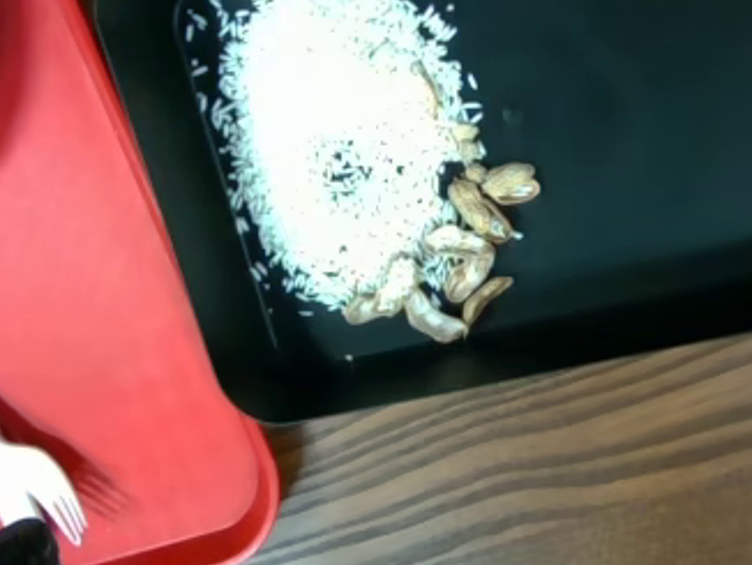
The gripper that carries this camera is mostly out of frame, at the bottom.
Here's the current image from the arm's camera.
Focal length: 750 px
Q1. To center the gripper on the white fork at <26, 462>, go left or right? Tell me briefly.
A1. My answer: left.

Q2. How far in the gripper's pointing direction does the white fork at <26, 462> lie beyond the fingertips? Tell me briefly.
A2. I'd say 21.5cm.

